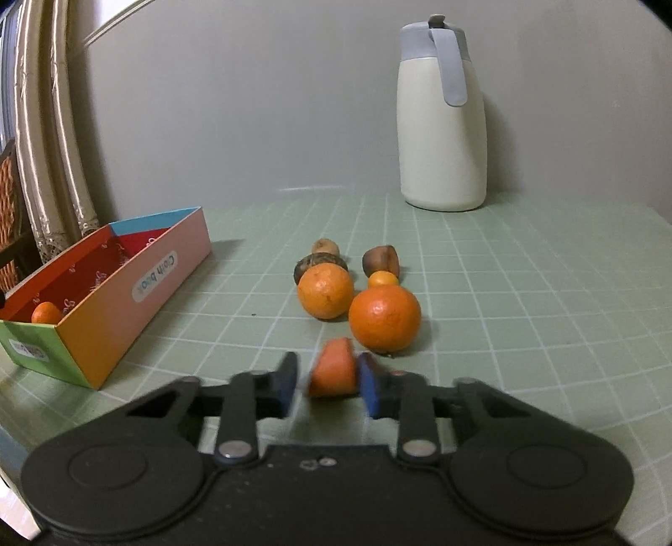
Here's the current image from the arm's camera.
Edge to edge, how wide is the orange seen at (325, 289)?
[A] 2.7 in
[B] 1.5 in
[B]
Can you tell me whether the white jug seen at (446, 90) or the box seen at (110, 281) is closer to the camera?
[A] the white jug
[B] the box
[B]
